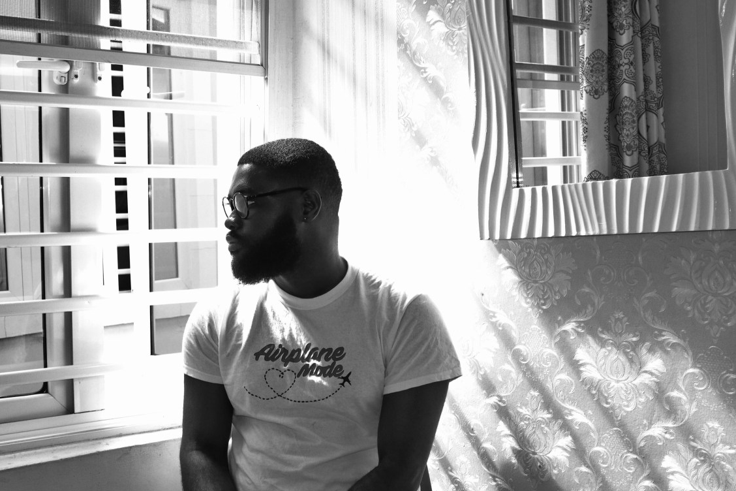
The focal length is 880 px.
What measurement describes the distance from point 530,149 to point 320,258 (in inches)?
19.3

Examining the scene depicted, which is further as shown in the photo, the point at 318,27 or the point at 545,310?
the point at 318,27

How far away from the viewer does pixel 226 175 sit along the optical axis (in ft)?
7.92

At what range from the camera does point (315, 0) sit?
2.45 meters

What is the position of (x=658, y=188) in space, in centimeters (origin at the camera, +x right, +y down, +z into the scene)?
(51, -10, 159)

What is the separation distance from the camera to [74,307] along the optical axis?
2122mm

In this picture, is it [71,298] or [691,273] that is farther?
[71,298]

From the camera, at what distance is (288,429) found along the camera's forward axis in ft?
5.94

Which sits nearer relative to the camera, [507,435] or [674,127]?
[674,127]

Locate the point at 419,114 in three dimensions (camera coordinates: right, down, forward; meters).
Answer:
(0.12, -0.31, 2.15)

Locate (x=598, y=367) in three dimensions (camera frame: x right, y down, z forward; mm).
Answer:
(451, 240, 1733)

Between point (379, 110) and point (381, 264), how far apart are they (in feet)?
1.29

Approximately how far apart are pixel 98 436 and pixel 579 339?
1235 millimetres

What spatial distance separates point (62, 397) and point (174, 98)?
877 millimetres

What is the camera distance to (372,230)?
229cm

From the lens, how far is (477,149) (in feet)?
6.36

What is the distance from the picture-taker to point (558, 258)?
1.81 metres

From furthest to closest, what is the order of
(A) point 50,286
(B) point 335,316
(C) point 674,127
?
1. (A) point 50,286
2. (B) point 335,316
3. (C) point 674,127

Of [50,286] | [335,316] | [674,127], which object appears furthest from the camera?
[50,286]

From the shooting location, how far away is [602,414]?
172 cm

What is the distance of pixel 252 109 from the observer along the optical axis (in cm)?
250

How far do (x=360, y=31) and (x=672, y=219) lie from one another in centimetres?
105

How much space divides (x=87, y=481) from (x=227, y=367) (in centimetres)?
49
